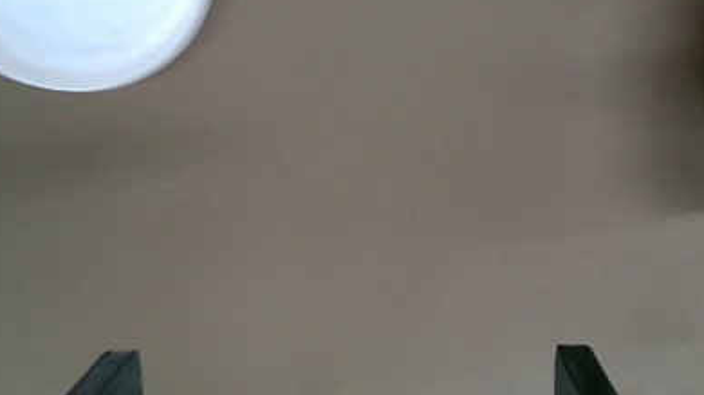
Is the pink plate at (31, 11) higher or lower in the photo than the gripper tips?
Higher.
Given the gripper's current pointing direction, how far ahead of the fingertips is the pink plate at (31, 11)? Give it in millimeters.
324 mm.
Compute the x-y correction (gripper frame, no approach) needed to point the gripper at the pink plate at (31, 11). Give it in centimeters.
Left by 24.3 cm, then up by 9.5 cm.
